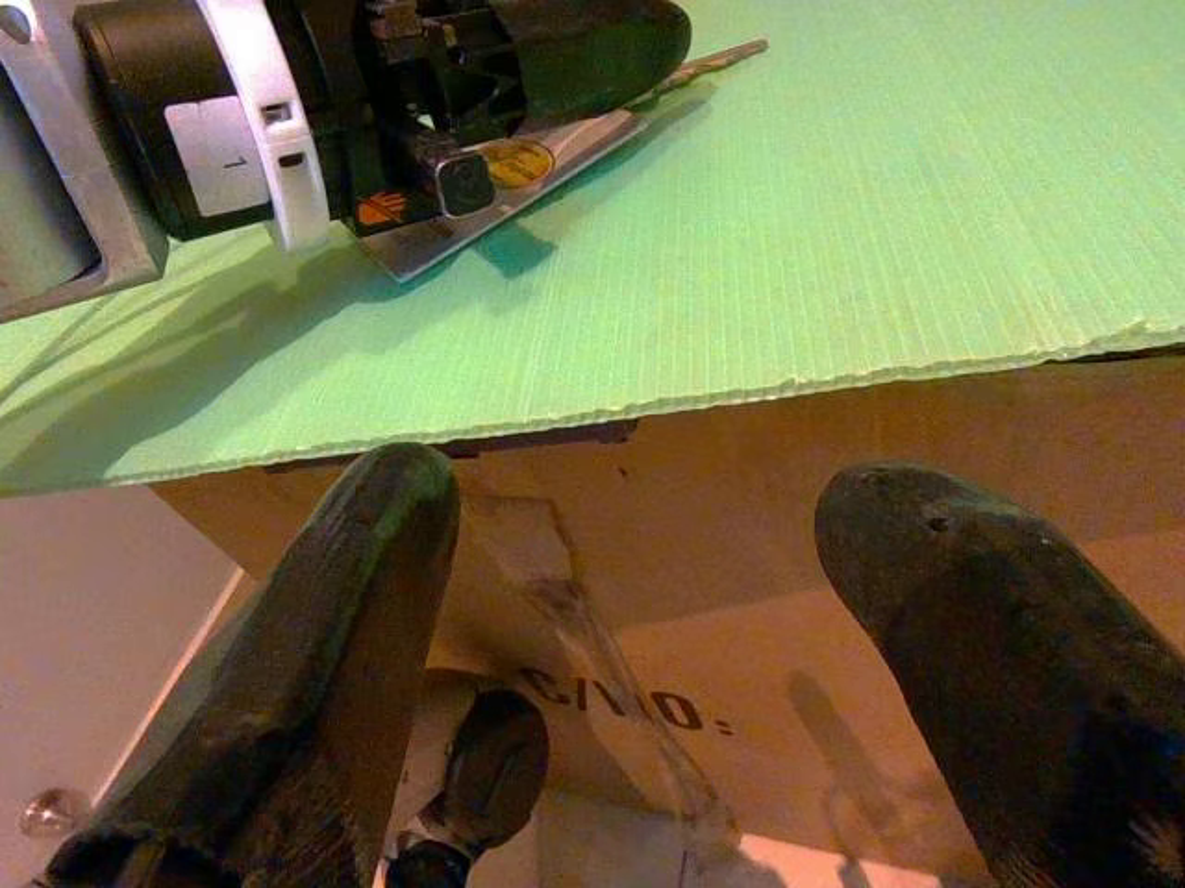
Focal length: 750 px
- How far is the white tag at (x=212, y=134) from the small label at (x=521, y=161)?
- It's about 8.2 centimetres.
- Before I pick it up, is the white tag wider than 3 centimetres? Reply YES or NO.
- NO.
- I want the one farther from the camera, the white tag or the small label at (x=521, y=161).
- My answer is the small label.
